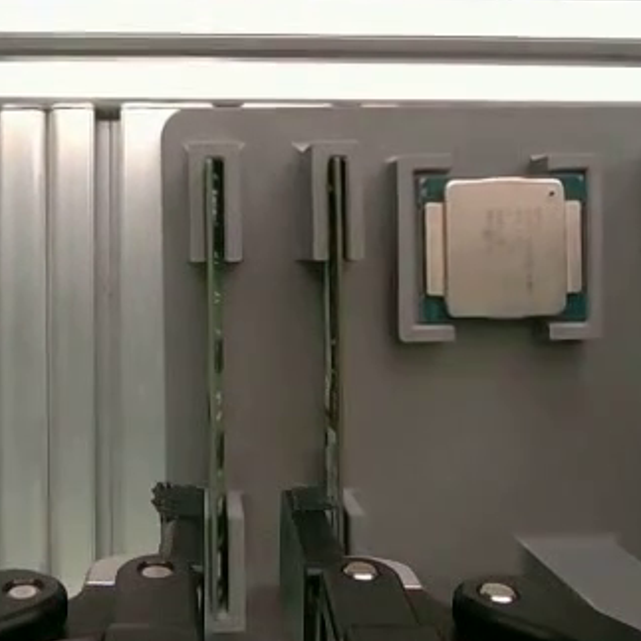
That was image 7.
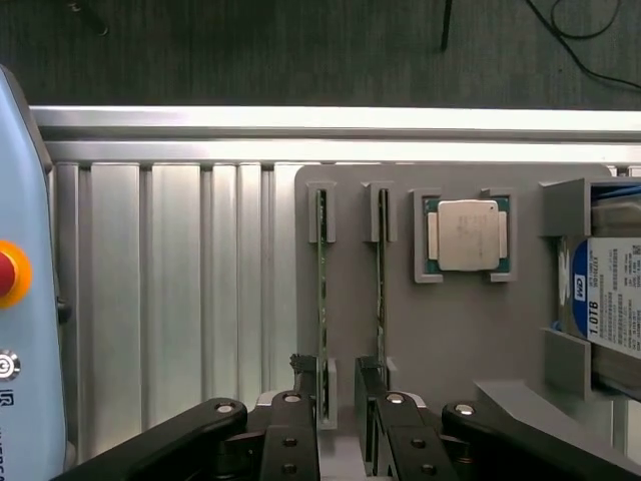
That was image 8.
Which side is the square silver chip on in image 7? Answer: Right
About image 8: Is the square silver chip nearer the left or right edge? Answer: Right
